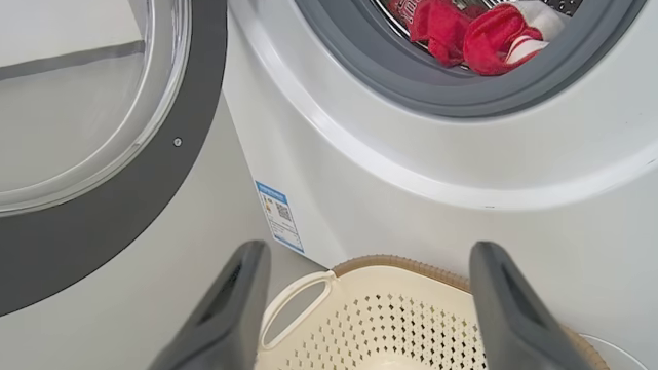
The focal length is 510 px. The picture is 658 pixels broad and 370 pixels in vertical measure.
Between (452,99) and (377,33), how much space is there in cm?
12.8

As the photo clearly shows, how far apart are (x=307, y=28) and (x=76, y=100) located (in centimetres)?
21.7

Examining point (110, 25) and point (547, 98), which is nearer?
point (547, 98)

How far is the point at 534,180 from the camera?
1.285ft

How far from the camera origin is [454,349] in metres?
0.525

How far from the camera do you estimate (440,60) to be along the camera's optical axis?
470 millimetres

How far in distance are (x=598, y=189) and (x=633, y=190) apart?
2.3 cm

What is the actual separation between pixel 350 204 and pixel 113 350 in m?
0.398

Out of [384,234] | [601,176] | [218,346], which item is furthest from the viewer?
[384,234]

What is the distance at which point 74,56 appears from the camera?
443mm

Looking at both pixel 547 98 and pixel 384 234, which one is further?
pixel 384 234

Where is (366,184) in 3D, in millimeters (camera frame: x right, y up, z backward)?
(38, 0, -518)

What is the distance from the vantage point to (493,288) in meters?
0.084

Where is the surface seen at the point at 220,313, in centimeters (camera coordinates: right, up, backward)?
(-1.9, -2.2, -8.5)

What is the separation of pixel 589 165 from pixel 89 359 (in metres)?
0.657

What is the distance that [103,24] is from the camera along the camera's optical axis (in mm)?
451

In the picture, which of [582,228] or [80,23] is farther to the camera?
[80,23]

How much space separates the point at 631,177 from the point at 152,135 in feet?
1.306

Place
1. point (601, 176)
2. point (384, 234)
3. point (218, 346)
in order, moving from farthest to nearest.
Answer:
point (384, 234)
point (601, 176)
point (218, 346)

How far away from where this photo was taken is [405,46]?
0.497 metres

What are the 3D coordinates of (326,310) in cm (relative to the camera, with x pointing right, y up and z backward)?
(-0.3, -13.2, -52.1)

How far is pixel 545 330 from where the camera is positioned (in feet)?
0.246

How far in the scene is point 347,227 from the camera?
595 mm
